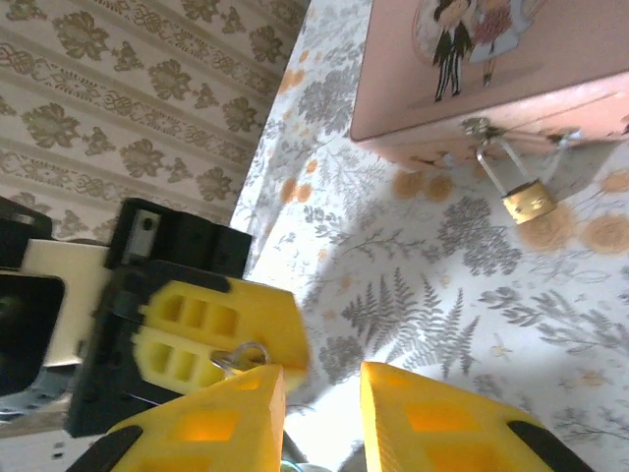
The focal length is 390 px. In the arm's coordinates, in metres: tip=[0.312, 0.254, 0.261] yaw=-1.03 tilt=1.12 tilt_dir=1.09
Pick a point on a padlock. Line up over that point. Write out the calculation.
Padlock: at (528, 200)
Spot straight below the gripper: (602, 396)
Gap right in the picture ≈ -0.004 m
Gap up in the picture ≈ 0.138 m
Picture right, in the arm's axes = (cos(yaw), sin(yaw)) = (cos(-1.03), sin(-1.03)) = (0.515, -0.857)
Picture up, in the arm's axes = (-sin(yaw), cos(yaw)) = (0.857, 0.515)
Move = gap right × picture right + gap up × picture up = -0.004 × (0.515, -0.857) + 0.138 × (0.857, 0.515) = (0.116, 0.074) m
Goal = tip + move = (0.312, 0.254) + (0.116, 0.074) = (0.428, 0.328) m
Distance to move = √(0.116² + 0.074²) = 0.138 m
Already lined up (within 0.02 m)? 0.138 ≥ 0.02, so no
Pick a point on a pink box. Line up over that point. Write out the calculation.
Pink box: at (511, 69)
Spot straight below the gripper: (602, 396)
Gap right in the picture ≈ 0.027 m (measured parallel to the ground, though from here the point appears left of the landing spot)
Gap up in the picture ≈ 0.198 m
Picture right, in the arm's axes = (cos(yaw), sin(yaw)) = (cos(-1.03), sin(-1.03)) = (0.515, -0.857)
Picture up, in the arm's axes = (-sin(yaw), cos(yaw)) = (0.857, 0.515)
Move = gap right × picture right + gap up × picture up = 0.027 × (0.515, -0.857) + 0.198 × (0.857, 0.515) = (0.184, 0.079) m
Goal = tip + move = (0.312, 0.254) + (0.184, 0.079) = (0.496, 0.333) m
Distance to move = √(0.184² + 0.079²) = 0.200 m
Already lined up (within 0.02 m)? 0.200 ≥ 0.02, so no
